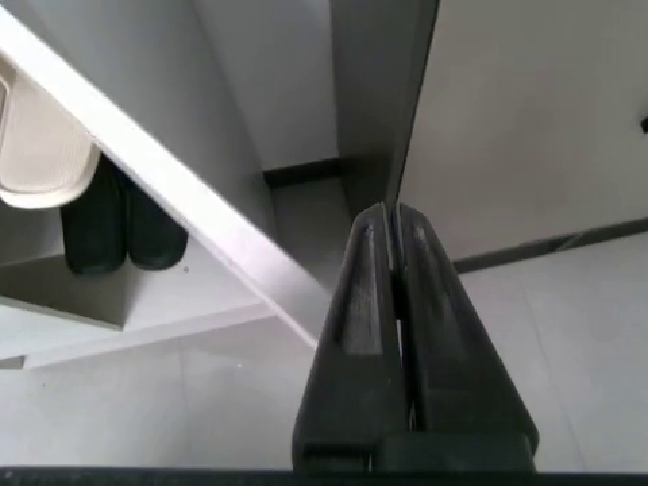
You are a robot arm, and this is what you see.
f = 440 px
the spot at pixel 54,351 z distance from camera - 96 cm
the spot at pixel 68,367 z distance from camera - 101 cm
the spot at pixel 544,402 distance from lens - 96 cm
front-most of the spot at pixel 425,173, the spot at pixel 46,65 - the spot at pixel 46,65
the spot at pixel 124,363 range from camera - 100 cm
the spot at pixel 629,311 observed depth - 100 cm
